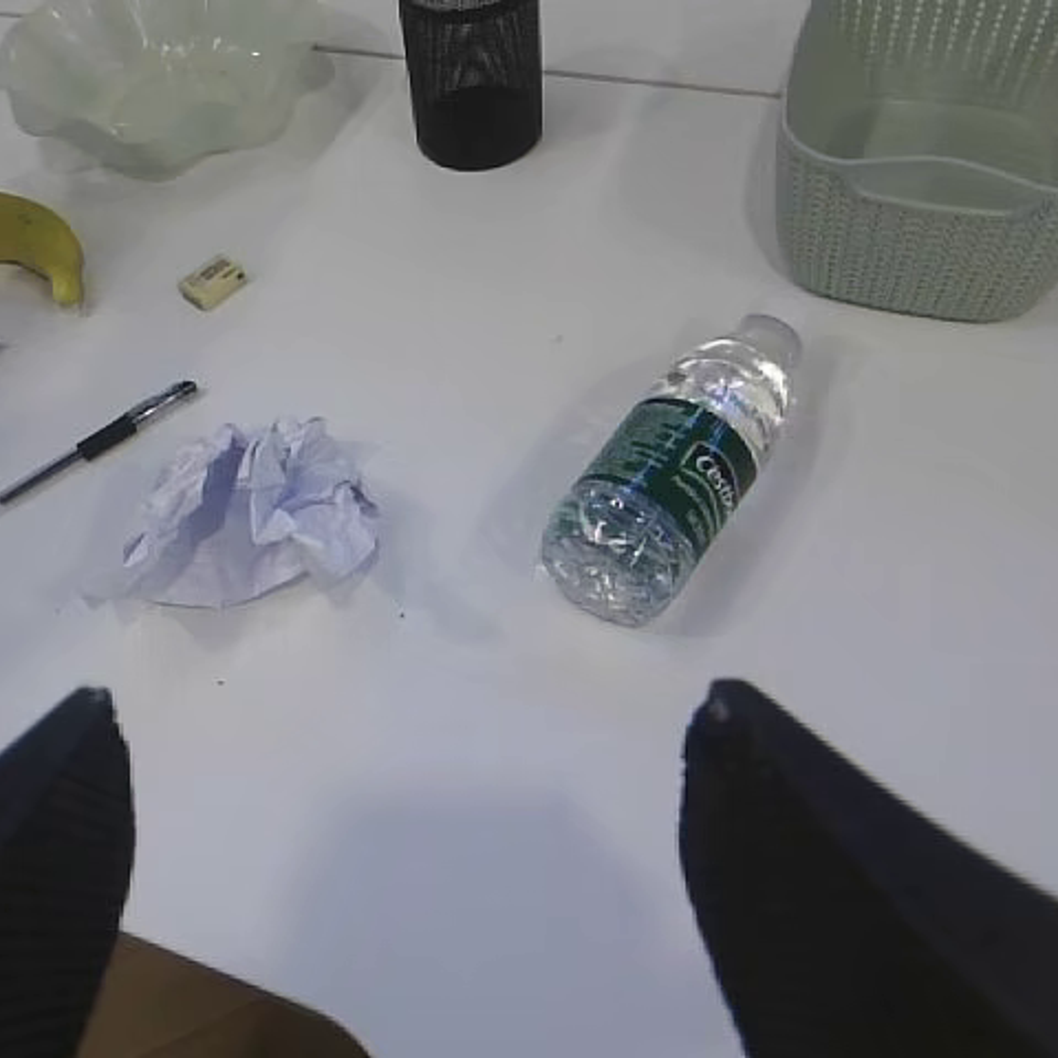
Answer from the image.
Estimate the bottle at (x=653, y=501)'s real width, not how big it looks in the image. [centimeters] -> Around 5.7 cm across.
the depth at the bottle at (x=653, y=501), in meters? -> The depth is 0.425 m.
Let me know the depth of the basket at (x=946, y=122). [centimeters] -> Approximately 62.9 cm.
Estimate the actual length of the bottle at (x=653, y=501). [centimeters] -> Looks like 16.0 cm.
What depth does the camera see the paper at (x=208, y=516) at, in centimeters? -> I'd estimate 47.0 cm.
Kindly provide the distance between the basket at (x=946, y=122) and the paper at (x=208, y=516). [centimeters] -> Around 48.3 cm.
